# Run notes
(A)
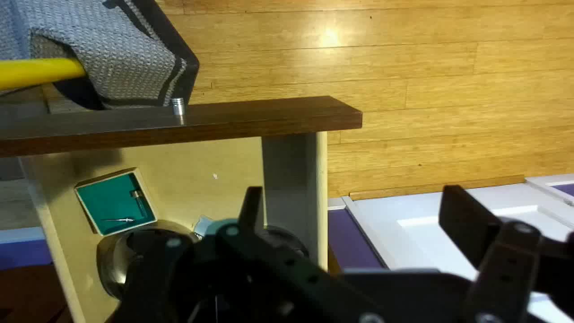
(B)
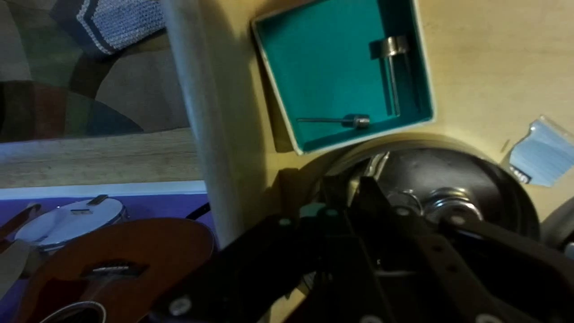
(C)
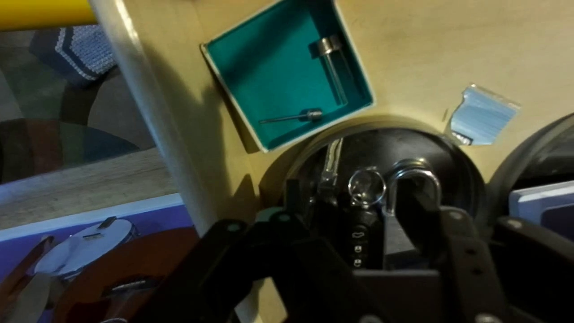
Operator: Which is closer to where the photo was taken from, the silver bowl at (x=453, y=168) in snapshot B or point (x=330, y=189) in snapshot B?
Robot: point (x=330, y=189) in snapshot B
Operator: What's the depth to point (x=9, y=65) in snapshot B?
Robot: 4.3 feet
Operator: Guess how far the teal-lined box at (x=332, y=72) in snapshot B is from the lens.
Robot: 0.5 feet
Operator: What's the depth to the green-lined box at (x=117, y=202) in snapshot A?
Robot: 1.3 feet
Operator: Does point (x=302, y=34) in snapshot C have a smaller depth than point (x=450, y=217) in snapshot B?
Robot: no
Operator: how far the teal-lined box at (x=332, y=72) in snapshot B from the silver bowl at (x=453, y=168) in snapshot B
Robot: 0.3 feet
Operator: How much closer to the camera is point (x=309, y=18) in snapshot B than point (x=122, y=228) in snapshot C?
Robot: 3.1 feet
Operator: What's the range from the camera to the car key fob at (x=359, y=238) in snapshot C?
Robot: 0.7 feet
